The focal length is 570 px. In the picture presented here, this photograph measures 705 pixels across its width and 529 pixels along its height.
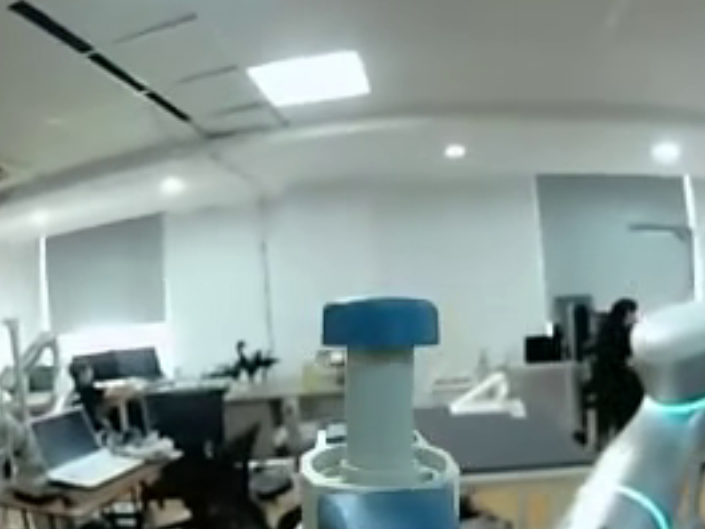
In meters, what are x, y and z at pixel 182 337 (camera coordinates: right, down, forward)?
(-1.659, 0.674, 5.353)

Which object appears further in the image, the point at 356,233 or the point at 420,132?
the point at 356,233

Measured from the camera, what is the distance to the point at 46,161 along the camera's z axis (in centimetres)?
374.4

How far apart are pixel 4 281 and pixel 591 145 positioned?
5984 mm

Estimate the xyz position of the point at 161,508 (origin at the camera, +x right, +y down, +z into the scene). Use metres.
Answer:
(-1.163, 1.407, 3.016)

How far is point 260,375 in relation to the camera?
472.4 centimetres

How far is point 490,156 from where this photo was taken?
15.259 feet

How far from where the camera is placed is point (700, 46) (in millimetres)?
2512

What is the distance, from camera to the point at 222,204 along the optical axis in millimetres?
5445

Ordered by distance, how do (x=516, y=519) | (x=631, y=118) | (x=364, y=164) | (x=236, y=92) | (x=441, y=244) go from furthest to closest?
(x=441, y=244) > (x=364, y=164) > (x=631, y=118) > (x=236, y=92) > (x=516, y=519)

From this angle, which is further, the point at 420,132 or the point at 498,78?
the point at 420,132

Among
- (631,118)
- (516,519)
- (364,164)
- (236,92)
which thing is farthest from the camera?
(364,164)

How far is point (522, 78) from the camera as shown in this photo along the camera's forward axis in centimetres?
326.5

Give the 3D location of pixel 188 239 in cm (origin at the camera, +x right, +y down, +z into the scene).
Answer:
(-160.1, -29.1, 543.5)

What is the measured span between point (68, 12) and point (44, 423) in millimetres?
1706

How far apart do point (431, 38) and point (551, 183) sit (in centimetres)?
296.6

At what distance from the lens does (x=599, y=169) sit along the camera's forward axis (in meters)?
5.092

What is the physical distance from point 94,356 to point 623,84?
5309 millimetres

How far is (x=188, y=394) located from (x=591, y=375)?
10.677 feet

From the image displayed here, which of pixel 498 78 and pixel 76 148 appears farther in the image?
pixel 76 148

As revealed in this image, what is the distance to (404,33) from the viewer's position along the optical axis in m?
2.678

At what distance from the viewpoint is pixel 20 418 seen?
2503 mm

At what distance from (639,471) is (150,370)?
17.919 feet
